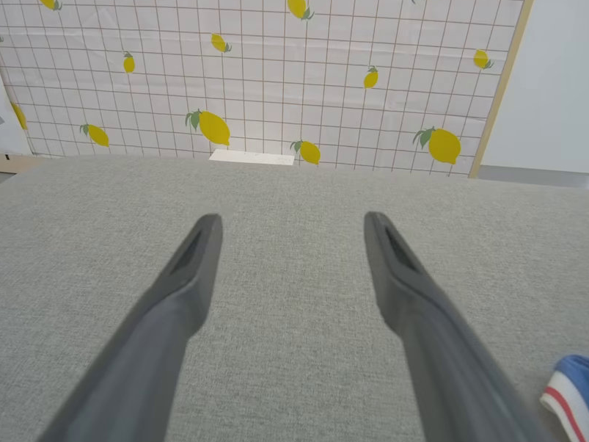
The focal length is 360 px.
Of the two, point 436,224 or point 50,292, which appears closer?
point 50,292

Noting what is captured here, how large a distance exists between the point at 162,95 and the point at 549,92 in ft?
3.425

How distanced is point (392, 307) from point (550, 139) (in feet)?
4.035

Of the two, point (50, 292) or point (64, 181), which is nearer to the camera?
point (50, 292)

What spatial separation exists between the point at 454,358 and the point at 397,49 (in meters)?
0.848

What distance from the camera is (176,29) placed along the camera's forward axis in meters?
0.792

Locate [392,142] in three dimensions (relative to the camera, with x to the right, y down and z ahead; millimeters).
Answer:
(249, -203, 911)

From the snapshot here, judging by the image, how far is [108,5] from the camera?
772 mm

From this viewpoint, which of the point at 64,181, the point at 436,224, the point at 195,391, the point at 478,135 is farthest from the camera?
the point at 478,135

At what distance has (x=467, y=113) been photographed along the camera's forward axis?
85.1 cm

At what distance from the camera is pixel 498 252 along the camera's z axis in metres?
0.298

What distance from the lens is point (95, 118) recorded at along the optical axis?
0.947 m

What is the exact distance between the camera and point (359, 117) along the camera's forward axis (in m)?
0.882

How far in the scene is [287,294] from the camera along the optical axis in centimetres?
25.1

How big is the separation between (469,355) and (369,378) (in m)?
0.151

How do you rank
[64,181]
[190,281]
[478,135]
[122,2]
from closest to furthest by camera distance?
[190,281], [64,181], [122,2], [478,135]

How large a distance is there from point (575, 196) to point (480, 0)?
1.759 ft

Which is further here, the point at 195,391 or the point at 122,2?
the point at 122,2

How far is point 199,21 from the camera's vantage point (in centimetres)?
77.9

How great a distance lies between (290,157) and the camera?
0.959 meters

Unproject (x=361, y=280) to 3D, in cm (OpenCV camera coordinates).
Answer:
(4.8, 4.2, 26.4)

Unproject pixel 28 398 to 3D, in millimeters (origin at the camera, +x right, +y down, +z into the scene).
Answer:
(-143, 96, 186)

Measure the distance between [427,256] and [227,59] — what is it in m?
0.726
